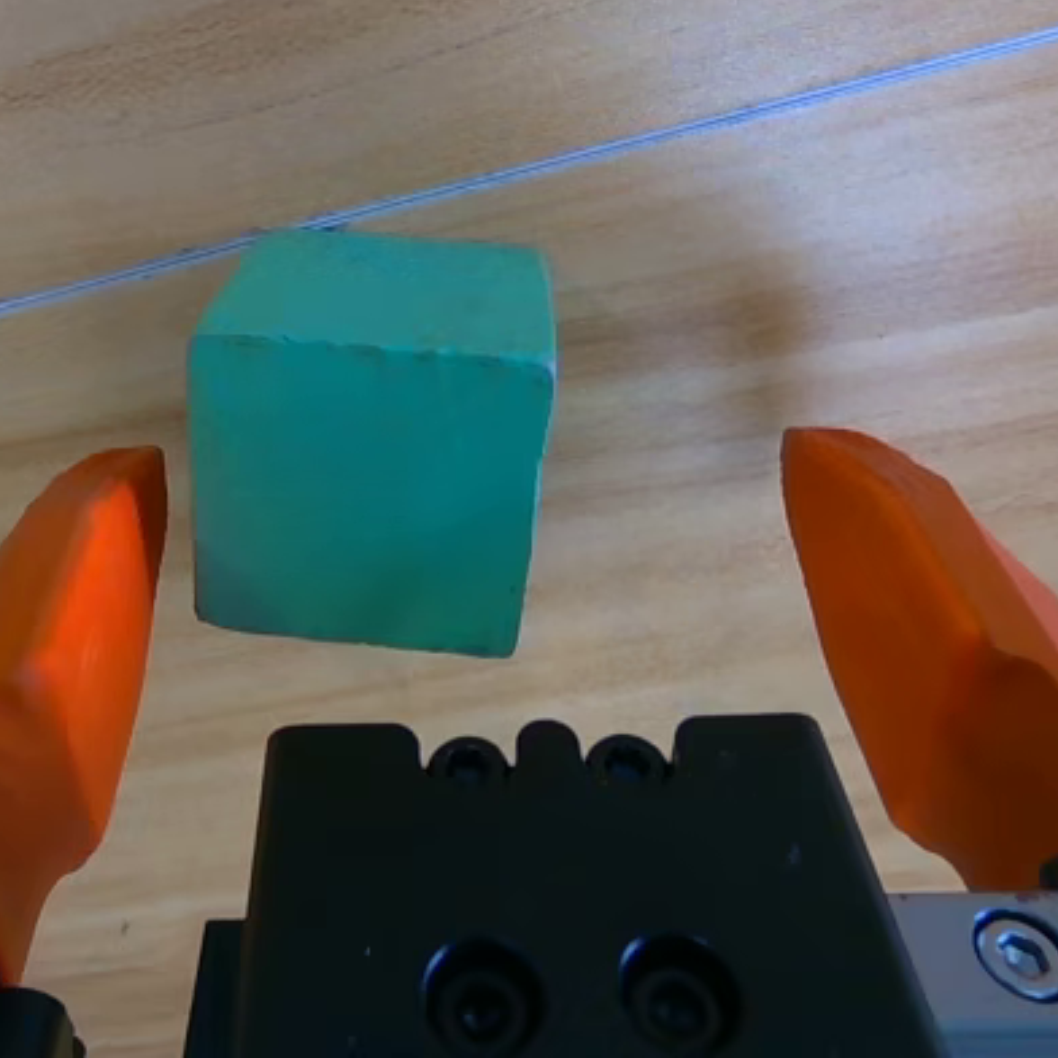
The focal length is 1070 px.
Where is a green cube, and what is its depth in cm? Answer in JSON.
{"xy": [373, 371], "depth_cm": 11.5}
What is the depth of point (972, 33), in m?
0.133
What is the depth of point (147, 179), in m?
0.149
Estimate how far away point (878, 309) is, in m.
0.149
